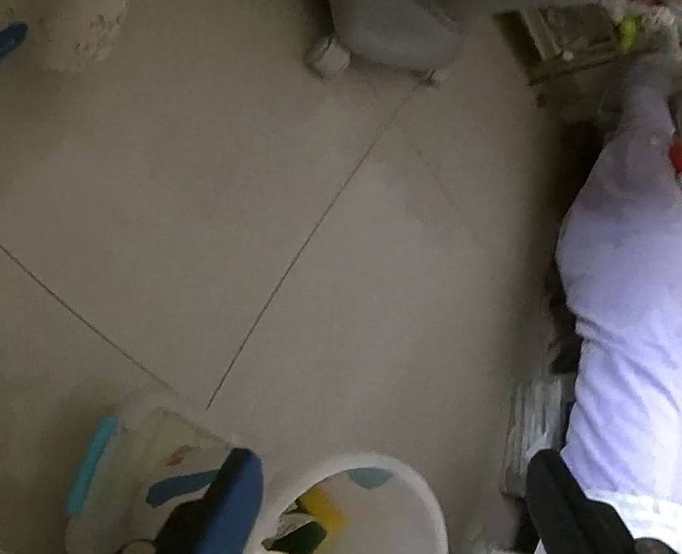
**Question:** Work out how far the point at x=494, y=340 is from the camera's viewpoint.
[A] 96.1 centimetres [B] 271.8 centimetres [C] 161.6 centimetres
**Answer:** A

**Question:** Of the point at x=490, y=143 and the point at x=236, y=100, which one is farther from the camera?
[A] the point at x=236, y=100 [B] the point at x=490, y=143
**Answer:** B

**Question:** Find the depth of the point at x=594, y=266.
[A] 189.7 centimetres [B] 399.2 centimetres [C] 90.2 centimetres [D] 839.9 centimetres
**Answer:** C

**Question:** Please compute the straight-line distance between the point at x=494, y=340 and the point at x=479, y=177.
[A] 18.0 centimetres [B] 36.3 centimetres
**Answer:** B

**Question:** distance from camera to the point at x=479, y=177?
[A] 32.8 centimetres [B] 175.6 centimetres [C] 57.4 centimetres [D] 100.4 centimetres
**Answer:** D

